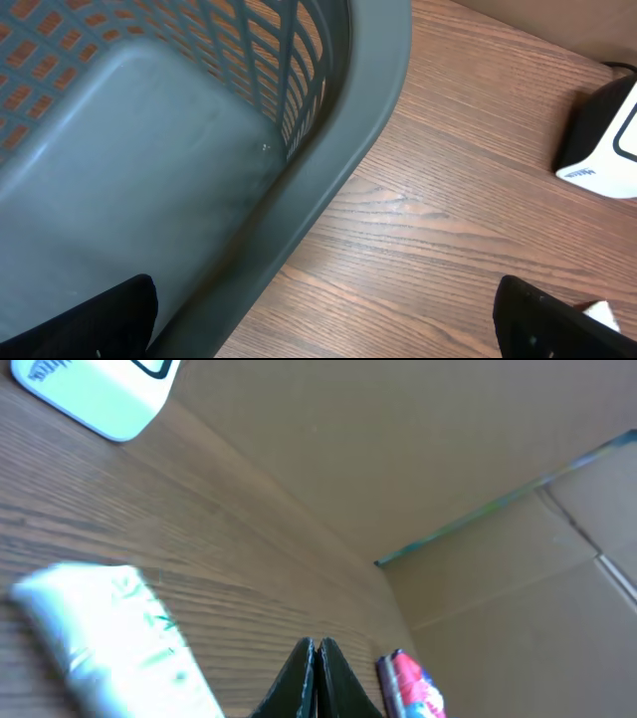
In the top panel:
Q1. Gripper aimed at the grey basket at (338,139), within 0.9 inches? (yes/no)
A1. no

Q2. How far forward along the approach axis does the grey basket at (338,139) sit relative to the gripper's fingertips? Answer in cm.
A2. That'd be 0.9 centimeters.

